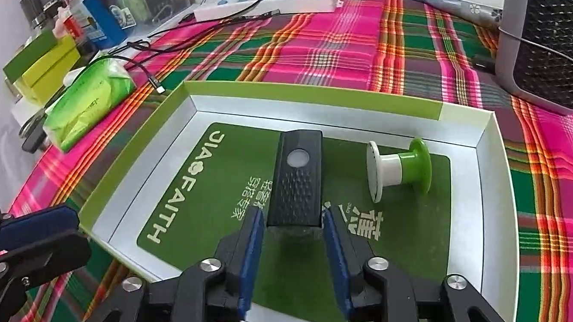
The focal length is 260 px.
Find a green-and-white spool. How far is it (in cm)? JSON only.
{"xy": [398, 171], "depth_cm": 12.8}
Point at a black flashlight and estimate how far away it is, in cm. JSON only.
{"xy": [296, 188], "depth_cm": 13.4}
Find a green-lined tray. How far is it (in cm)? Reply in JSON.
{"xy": [484, 186], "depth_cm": 13.0}
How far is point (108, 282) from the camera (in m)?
0.132
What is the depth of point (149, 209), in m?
0.164
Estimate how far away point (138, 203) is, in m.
0.169
